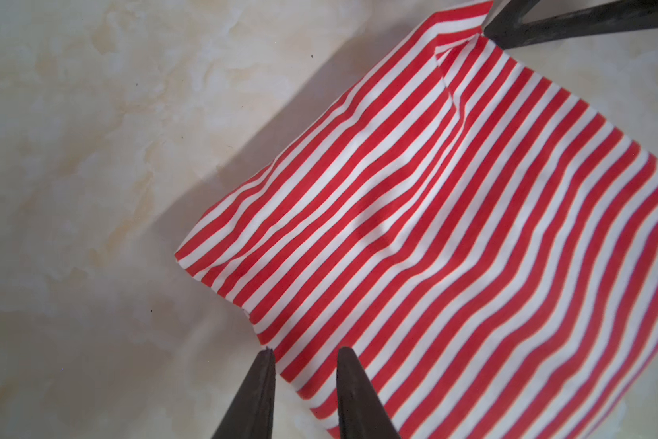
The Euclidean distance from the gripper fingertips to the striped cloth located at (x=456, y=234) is 101 millimetres.
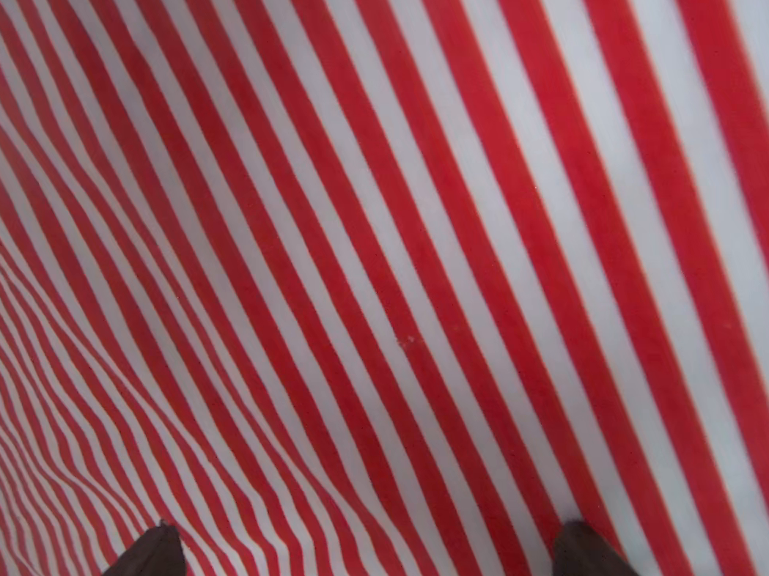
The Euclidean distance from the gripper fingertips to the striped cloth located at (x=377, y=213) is 63 millimetres.
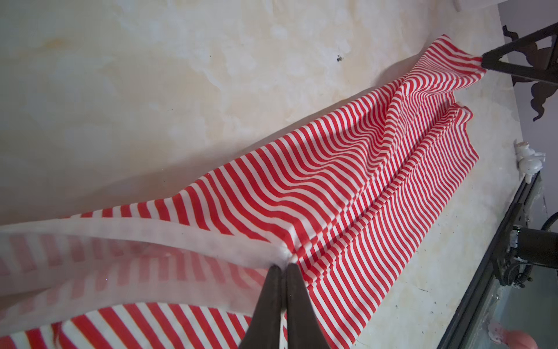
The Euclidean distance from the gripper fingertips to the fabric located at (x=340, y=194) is 102 millimetres.
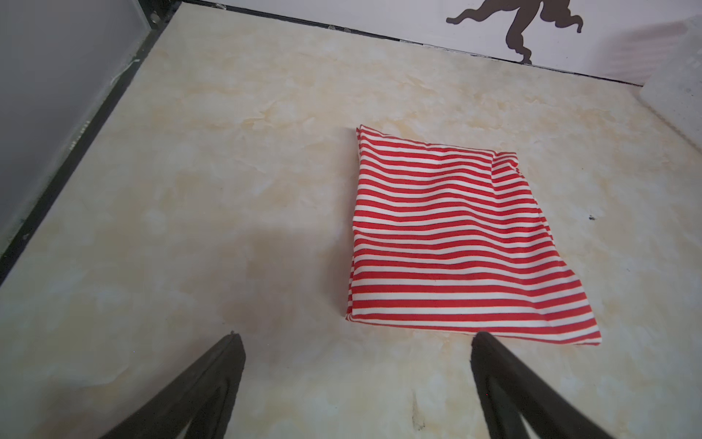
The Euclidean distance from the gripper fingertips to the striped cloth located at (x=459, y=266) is 153 millimetres.
